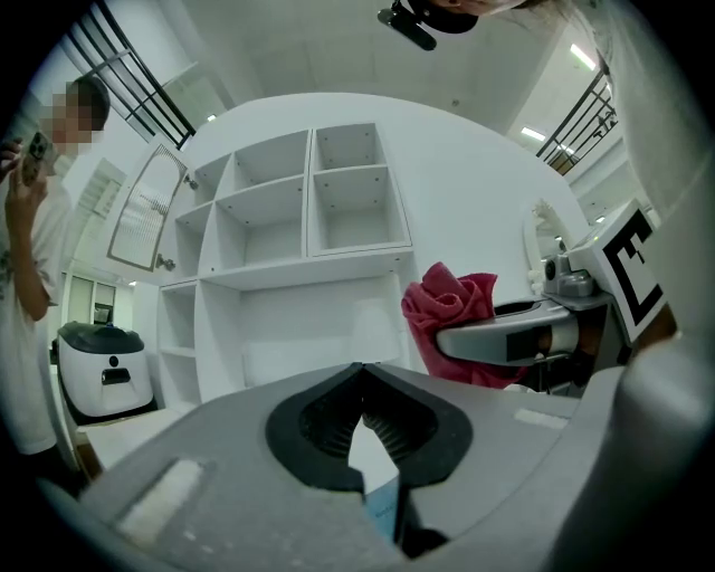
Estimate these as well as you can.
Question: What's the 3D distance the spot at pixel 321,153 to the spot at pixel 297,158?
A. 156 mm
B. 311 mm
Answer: A

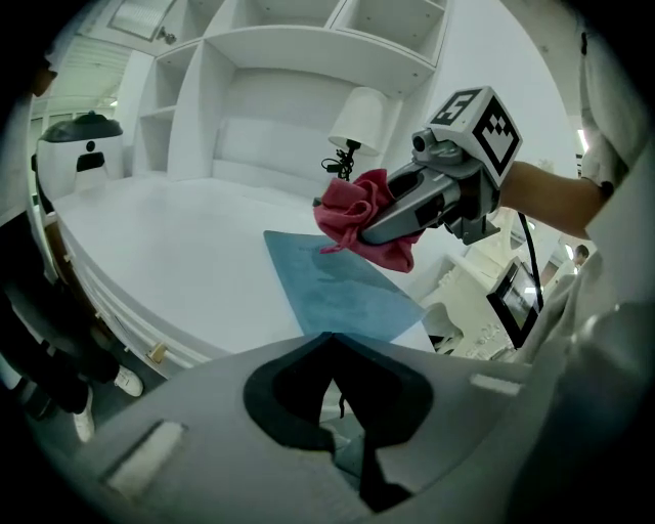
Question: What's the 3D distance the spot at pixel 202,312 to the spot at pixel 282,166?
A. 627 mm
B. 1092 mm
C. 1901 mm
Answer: A

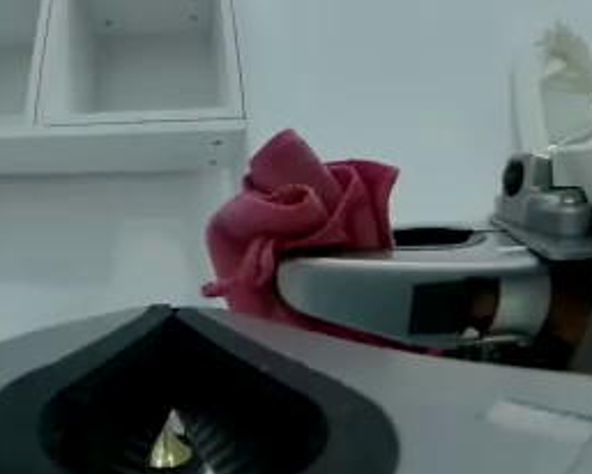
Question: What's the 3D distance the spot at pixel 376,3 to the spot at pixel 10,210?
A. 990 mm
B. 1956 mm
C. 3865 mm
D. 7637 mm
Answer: A

